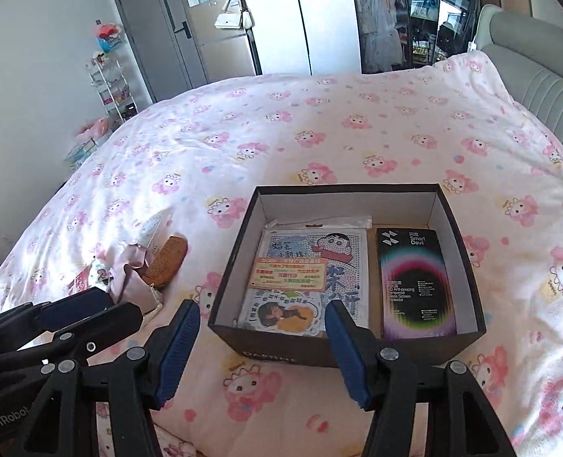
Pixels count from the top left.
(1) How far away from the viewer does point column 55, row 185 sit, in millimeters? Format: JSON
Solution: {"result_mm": 1550}
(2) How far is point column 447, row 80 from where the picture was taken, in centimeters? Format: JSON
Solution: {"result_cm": 75.9}
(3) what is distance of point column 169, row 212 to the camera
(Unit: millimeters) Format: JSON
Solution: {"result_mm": 528}
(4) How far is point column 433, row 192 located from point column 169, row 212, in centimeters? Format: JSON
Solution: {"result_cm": 52.4}
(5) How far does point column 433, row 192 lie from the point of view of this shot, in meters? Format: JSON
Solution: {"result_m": 0.343}
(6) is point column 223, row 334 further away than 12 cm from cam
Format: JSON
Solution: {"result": true}
